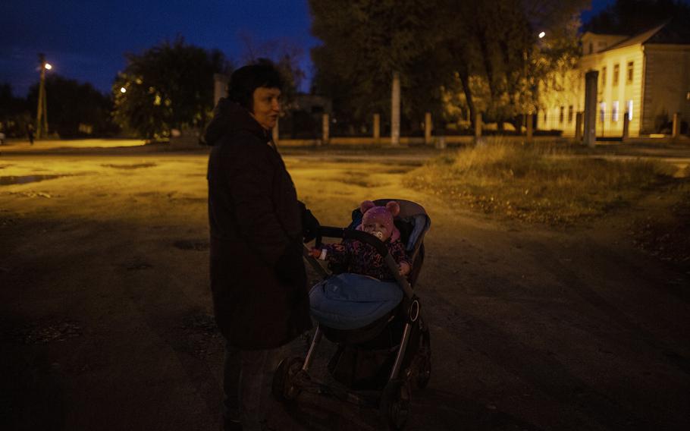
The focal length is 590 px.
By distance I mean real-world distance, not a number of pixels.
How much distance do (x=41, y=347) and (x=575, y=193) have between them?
10129 millimetres

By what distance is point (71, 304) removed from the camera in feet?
17.7

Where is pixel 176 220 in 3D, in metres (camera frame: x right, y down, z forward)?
(-2.79, 0.08, 9.76)

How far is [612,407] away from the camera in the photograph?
356 cm

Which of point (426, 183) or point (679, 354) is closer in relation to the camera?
point (679, 354)

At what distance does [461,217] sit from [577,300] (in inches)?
185

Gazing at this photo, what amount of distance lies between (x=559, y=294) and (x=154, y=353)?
12.8ft

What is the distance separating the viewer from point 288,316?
2734mm

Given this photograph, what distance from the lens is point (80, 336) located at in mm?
4621

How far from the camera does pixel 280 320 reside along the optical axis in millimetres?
2703

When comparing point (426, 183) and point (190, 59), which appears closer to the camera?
point (426, 183)

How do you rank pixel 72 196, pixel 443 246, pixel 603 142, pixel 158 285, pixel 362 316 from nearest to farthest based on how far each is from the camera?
1. pixel 362 316
2. pixel 158 285
3. pixel 443 246
4. pixel 72 196
5. pixel 603 142

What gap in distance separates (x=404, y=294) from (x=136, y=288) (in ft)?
11.6

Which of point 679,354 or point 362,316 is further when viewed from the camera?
point 679,354

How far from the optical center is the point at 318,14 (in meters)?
33.9

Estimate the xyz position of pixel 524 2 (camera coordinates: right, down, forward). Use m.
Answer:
(10.01, -11.87, 32.94)

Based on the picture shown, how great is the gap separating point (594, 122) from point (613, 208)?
18.7m

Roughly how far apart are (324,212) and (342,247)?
705 centimetres

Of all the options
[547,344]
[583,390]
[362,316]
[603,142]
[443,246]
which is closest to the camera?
[362,316]

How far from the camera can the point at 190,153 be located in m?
28.2

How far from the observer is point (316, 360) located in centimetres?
426

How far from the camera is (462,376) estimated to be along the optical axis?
4.00m

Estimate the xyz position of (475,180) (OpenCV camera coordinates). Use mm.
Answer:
(3074, -815, 13953)
